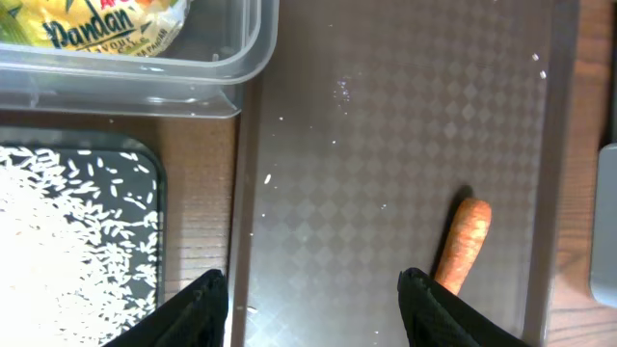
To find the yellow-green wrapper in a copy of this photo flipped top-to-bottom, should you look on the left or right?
left
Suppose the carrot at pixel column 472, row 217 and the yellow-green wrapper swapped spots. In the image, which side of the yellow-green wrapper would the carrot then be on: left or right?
left
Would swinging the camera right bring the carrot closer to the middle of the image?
yes
